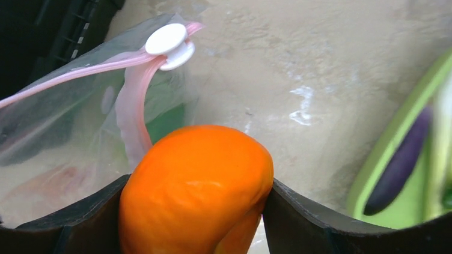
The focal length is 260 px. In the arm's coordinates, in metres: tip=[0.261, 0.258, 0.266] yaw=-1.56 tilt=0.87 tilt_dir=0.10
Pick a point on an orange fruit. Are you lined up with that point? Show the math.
Orange fruit: at (198, 187)
Going straight down, the gripper lands at: (197, 181)
Error right in the picture ≈ 0.006 m
Error up in the picture ≈ 0.004 m
Picture right, in the arm's axes = (cos(yaw), sin(yaw)) = (cos(-1.56), sin(-1.56)) = (0.011, -1.000)
Picture up, in the arm's axes = (-sin(yaw), cos(yaw)) = (1.000, 0.011)
Move = error right * picture right + error up * picture up = 0.006 * (0.011, -1.000) + 0.004 * (1.000, 0.011) = (0.004, -0.006) m
New position = tip + move = (0.261, 0.258) + (0.004, -0.006) = (0.265, 0.252) m
Distance to move = sqrt(0.004^2 + (-0.006)^2) = 0.007 m
Lined up (within 0.02 m)? 0.007 < 0.02, so yes
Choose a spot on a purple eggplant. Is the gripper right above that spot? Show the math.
Purple eggplant: at (400, 168)
Going straight down, the gripper lands at: (197, 181)
Error right in the picture ≈ 0.240 m
Error up in the picture ≈ -0.007 m (measured in the arm's xy plane; from this camera angle, the point appears above the landing spot)
Picture right, in the arm's axes = (cos(yaw), sin(yaw)) = (cos(-1.56), sin(-1.56)) = (0.011, -1.000)
Picture up, in the arm's axes = (-sin(yaw), cos(yaw)) = (1.000, 0.011)
Move = error right * picture right + error up * picture up = 0.240 * (0.011, -1.000) + (-0.007) * (1.000, 0.011) = (-0.004, -0.240) m
New position = tip + move = (0.261, 0.258) + (-0.004, -0.240) = (0.257, 0.018) m
Distance to move = sqrt((-0.004)^2 + (-0.240)^2) = 0.240 m
Lined up (within 0.02 m)? 0.240 >= 0.02, so no
